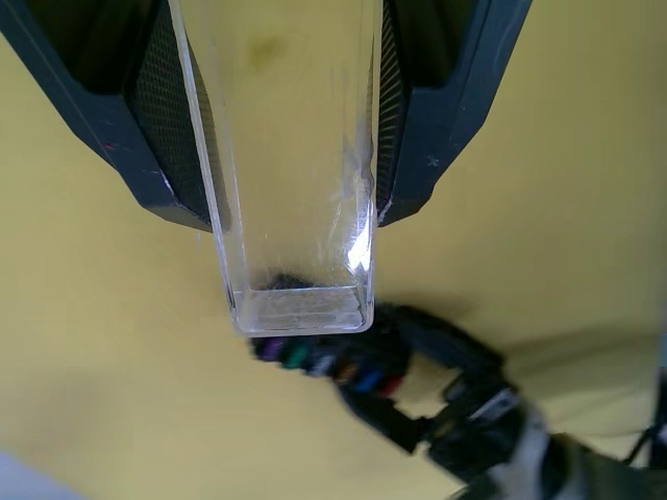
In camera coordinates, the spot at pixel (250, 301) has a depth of 115 mm.
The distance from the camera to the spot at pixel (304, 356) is 226 mm.
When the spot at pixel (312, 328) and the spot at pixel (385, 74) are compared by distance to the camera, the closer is the spot at pixel (385, 74).
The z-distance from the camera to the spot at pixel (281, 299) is 115 mm.
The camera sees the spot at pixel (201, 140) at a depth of 80 mm.
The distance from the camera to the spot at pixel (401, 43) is 63 mm.
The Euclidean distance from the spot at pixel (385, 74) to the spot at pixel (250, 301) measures 71 mm.
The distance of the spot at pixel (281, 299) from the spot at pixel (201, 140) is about 51 mm.
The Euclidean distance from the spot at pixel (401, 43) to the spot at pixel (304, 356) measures 188 mm.
